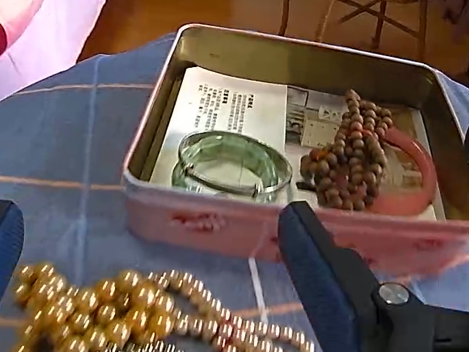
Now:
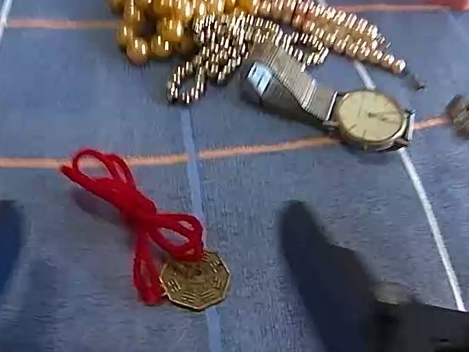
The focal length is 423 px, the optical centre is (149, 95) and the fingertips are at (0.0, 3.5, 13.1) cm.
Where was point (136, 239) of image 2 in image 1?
out of view
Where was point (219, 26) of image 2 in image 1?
out of view
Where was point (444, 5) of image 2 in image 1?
[416, 274]
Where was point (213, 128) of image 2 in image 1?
out of view
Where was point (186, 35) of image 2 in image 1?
out of view
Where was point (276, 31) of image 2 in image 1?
out of view
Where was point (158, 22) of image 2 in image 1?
[53, 350]
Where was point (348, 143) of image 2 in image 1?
out of view
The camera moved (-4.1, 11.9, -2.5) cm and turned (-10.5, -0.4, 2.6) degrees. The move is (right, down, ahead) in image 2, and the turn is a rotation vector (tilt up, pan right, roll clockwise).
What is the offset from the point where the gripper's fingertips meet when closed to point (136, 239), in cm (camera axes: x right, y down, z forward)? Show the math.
Same point in image 1: out of view, so can't triangulate
Depth: about 13.6 cm
Right of the camera: about -0.4 cm
Down from the camera: about 4.8 cm
From the fingertips = (right, down, depth) - fingertips = (-0.4, 4.8, 13.6) - (0.0, 3.5, 13.1) = (-0.4, 1.3, 0.5) cm
Is that point where the fingertips would close? maybe
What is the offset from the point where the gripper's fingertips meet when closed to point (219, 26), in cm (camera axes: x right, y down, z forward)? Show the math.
Same point in image 1: out of view, so can't triangulate
Depth: about 19.4 cm
Right of the camera: about 3.3 cm
Down from the camera: about -3.3 cm
From the fingertips = (right, down, depth) - fingertips = (3.3, -3.3, 19.4) - (0.0, 3.5, 13.1) = (3.3, -6.8, 6.3) cm
Is that point where the fingertips would close? no
